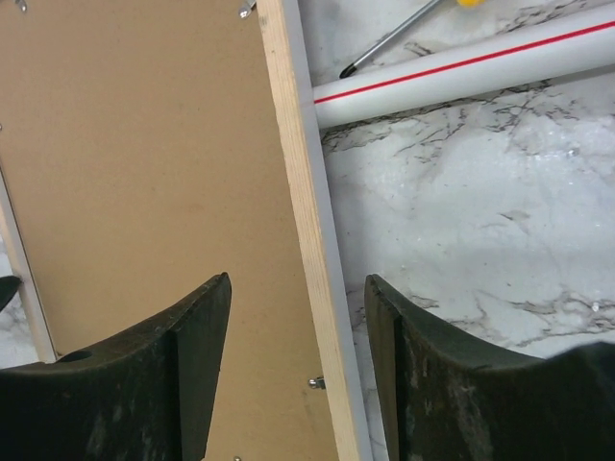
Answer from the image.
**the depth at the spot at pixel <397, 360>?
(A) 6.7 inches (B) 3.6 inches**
B

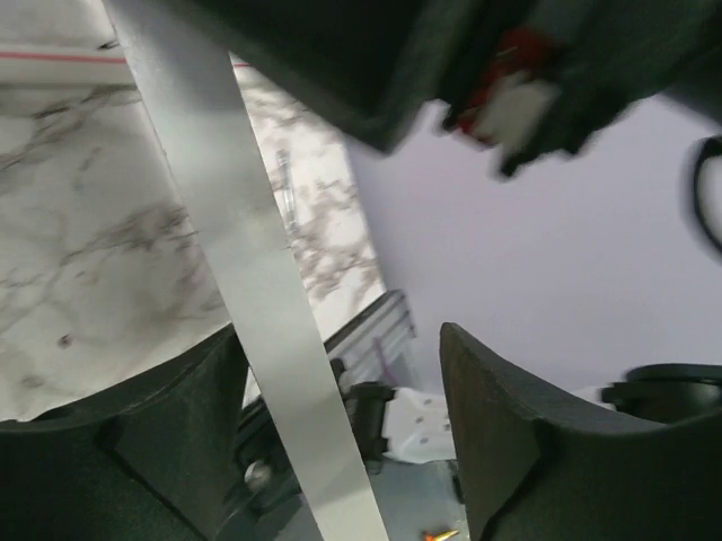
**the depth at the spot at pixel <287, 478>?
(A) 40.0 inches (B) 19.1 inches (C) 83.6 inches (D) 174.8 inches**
B

